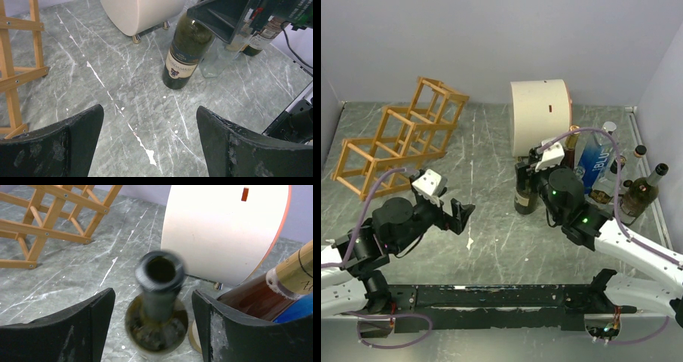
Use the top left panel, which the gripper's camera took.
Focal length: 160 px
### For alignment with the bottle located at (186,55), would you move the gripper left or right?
right

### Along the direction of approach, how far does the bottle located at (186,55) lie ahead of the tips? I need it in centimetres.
16.9

